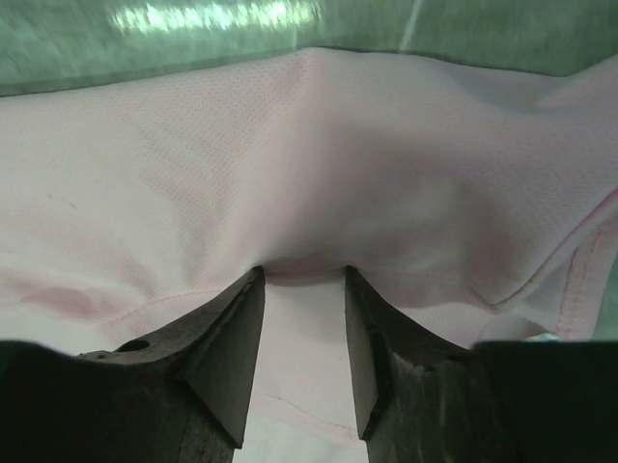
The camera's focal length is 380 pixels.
Q1. Distance, pixel column 206, row 118 to pixel column 24, row 159 in centimeters? Leave out the unit.
A1. 8.7

Q2. At what distance from the camera does pixel column 434, row 208 appear in centimeters? Leave out the unit.
A2. 13.0

Q3. Quick one: depth of pixel column 479, row 388 in centimeters? Leave out the unit.
A3. 3.3

